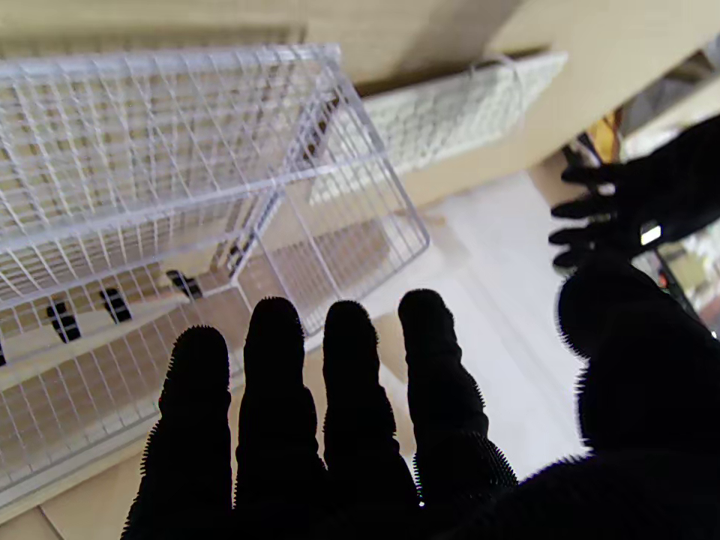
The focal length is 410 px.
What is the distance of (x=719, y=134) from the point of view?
0.294m

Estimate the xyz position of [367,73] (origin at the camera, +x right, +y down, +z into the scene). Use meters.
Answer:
(0.007, -0.155, 0.324)

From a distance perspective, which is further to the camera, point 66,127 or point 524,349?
point 524,349

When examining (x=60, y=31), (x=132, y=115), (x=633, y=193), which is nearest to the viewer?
(x=60, y=31)

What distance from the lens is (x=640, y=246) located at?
342mm

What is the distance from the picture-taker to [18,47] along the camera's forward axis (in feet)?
0.618

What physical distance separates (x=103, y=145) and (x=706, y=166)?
42.5 centimetres

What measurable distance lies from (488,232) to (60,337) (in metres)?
0.762

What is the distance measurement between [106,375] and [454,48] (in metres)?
0.534

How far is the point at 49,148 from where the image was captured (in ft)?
0.823

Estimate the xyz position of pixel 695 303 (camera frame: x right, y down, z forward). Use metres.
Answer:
(1.078, 0.107, 1.226)

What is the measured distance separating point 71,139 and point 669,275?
4.927ft

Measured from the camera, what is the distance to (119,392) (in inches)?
20.62

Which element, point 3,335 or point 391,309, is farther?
point 391,309

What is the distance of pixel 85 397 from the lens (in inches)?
20.09

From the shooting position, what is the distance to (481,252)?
861 mm

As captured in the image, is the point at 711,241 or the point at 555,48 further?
the point at 711,241

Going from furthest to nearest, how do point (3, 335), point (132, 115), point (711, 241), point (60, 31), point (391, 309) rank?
point (711, 241), point (391, 309), point (3, 335), point (132, 115), point (60, 31)

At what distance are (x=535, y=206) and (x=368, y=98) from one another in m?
0.766

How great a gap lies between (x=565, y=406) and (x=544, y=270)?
301 millimetres

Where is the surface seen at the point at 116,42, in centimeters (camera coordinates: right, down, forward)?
(-11.7, -11.0, 20.7)

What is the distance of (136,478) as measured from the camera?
479 millimetres

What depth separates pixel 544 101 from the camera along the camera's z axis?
1.895ft
